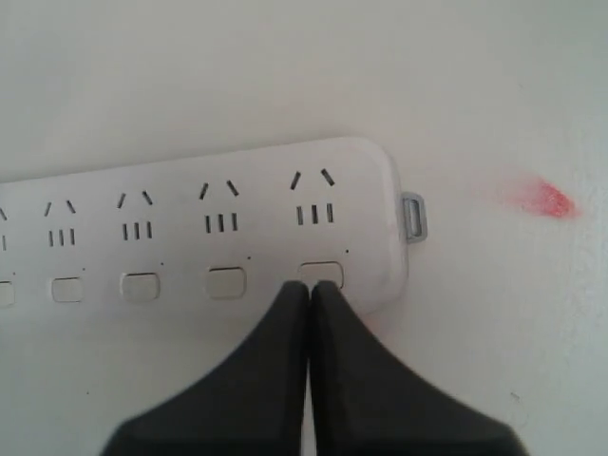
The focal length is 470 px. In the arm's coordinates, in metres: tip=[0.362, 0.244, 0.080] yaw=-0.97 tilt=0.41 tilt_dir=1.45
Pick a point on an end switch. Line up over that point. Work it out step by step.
End switch: at (328, 271)
Spot straight below the gripper: (356, 282)
Error right in the picture ~ -0.012 m
Error up in the picture ~ 0.003 m
Picture right, in the arm's axes = (cos(yaw), sin(yaw)) = (cos(-0.97), sin(-0.97)) = (0.565, -0.825)
Picture up, in the arm's axes = (-sin(yaw), cos(yaw)) = (0.825, 0.565)
Move = error right * picture right + error up * picture up = -0.012 * (0.565, -0.825) + 0.003 * (0.825, 0.565) = (-0.004, 0.012) m
Target = tip + move = (0.362, 0.244) + (-0.004, 0.012) = (0.358, 0.256) m
Distance to move = sqrt((-0.004)**2 + 0.012**2) = 0.013 m
Lined up to begin with (within 0.02 m)? 0.013 < 0.02, so yes
